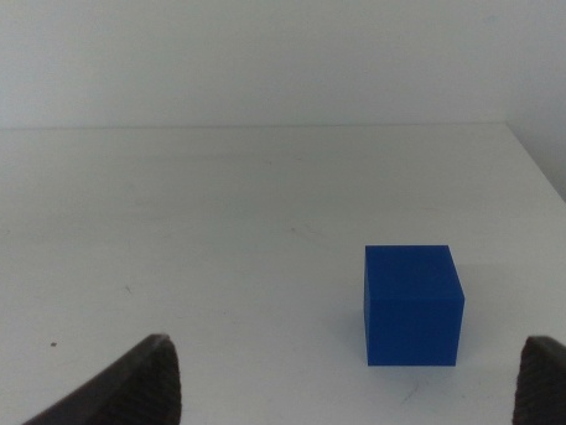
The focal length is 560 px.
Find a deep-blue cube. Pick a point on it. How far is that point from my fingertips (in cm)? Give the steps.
Where the fingertips would meet: at (347, 377), depth ≈ 11.9 cm
Deep-blue cube: at (413, 285), depth ≈ 30.3 cm
Ahead = object depth − fingertip depth = 30.3 − 11.9 = 18.4 cm
Right of the fingertips ≈ 4.7 cm
Down from the fingertips ≈ 0.0 cm
Total distance = √(ahead² + right² + down²) = √(18.4² + 4.7² + 0.0²) = 19.0 cm
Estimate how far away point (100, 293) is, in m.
0.39
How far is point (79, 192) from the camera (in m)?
0.51
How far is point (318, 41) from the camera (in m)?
0.60
